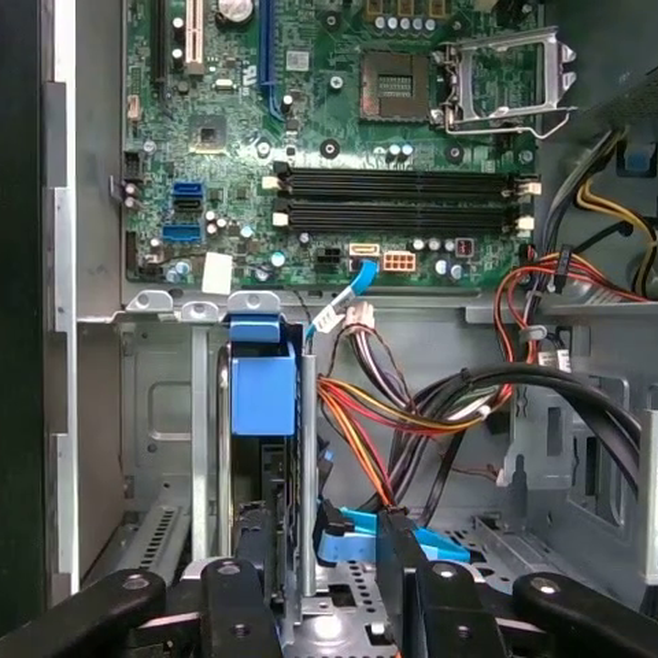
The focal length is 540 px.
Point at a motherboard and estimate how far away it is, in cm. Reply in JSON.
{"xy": [294, 150], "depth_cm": 31.9}
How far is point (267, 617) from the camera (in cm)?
9.2
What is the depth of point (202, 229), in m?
0.317
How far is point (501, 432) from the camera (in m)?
0.344
